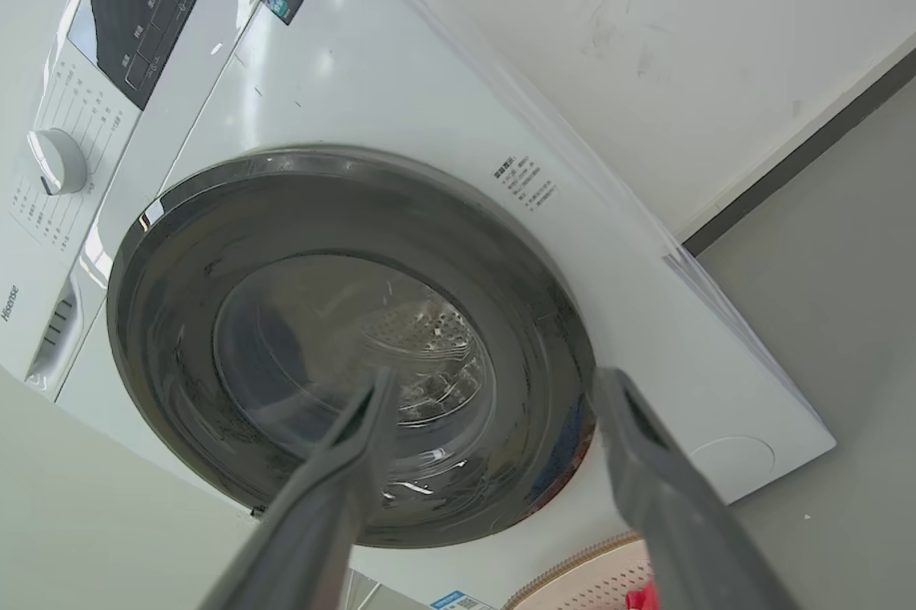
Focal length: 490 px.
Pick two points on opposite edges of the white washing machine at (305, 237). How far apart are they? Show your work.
Real span ≈ 82.7 cm
Endpoints: (39, 98), (769, 481)
Span in pixels = √((769 − 39)² + (481 − 98)²) = 824 px
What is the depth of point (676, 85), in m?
0.879
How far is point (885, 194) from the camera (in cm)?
75.5
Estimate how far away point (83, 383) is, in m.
0.549
